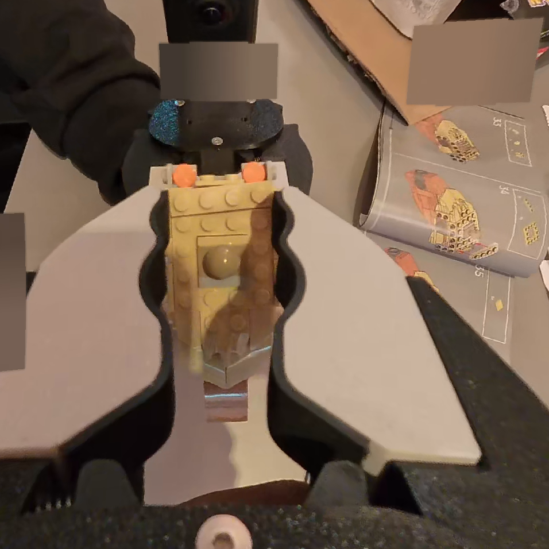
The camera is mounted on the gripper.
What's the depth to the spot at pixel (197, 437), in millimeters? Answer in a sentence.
The spot at pixel (197, 437) lies at roughly 305mm from the camera.

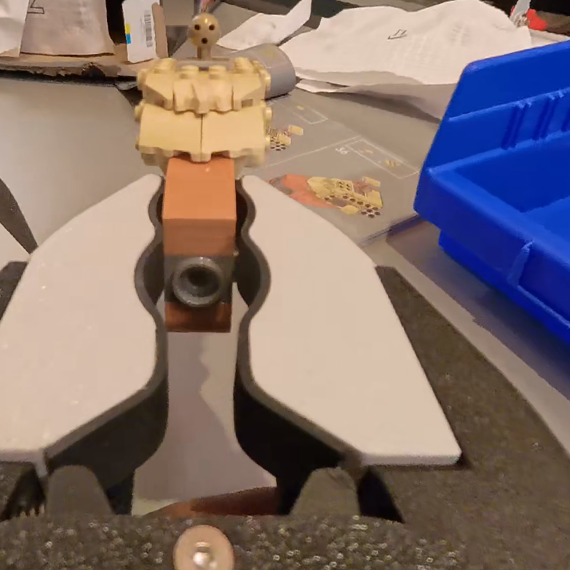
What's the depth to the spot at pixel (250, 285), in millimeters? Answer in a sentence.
The spot at pixel (250, 285) lies at roughly 105mm from the camera.

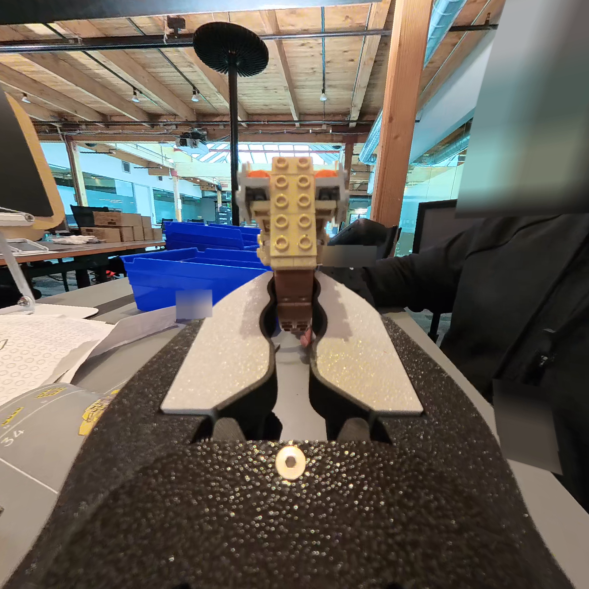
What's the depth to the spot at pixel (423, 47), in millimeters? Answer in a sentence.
The spot at pixel (423, 47) lies at roughly 1435mm from the camera.

